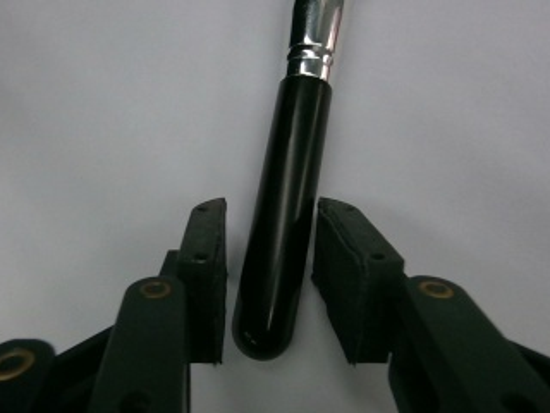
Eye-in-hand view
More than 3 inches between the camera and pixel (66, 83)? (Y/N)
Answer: Y
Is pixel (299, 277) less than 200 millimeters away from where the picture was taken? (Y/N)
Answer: Y
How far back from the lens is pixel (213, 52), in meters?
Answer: 0.133 meters
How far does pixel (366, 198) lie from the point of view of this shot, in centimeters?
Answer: 11.6 centimeters
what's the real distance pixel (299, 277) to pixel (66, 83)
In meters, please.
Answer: 0.113 meters
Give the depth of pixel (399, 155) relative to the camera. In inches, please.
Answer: 4.7 inches
